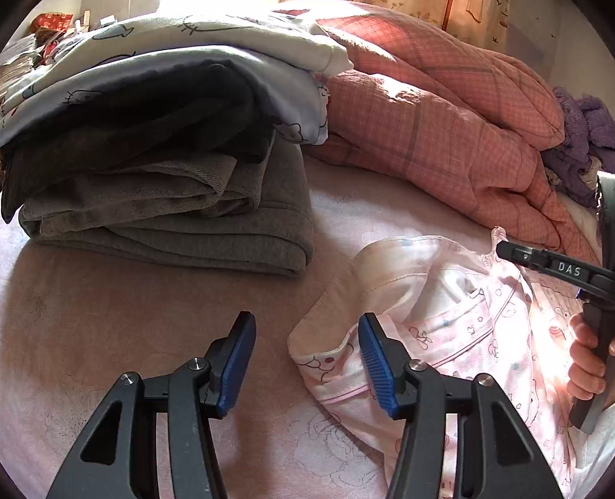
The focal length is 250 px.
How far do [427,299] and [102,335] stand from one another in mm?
239

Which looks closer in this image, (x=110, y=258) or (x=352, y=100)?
(x=110, y=258)

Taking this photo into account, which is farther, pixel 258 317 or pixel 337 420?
pixel 258 317

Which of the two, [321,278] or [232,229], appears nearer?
[232,229]

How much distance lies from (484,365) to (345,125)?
288 millimetres

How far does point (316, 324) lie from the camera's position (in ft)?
0.486

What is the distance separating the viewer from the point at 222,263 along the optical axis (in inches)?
6.25

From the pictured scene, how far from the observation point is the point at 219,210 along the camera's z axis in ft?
0.479

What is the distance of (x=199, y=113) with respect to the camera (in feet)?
0.318

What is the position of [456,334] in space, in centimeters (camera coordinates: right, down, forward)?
(11.6, 6.6, 15.6)

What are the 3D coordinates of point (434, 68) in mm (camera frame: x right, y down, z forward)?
(193, -276, 256)

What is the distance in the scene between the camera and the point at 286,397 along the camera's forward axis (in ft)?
0.381

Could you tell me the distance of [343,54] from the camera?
0.397 ft

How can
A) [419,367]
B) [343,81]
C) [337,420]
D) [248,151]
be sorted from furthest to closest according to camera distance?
[343,81], [248,151], [337,420], [419,367]

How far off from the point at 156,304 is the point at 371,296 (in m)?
0.139

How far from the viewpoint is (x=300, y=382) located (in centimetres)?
12.4

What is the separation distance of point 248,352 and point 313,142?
0.408 ft

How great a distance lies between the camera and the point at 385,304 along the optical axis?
14.1 centimetres

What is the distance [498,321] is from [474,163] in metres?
0.210

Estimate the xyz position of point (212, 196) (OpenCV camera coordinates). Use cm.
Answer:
(-5.2, -2.9, 12.6)

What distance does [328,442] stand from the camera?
10.1cm

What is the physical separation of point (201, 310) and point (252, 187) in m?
0.085

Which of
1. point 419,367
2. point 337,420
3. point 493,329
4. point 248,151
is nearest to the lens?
point 419,367
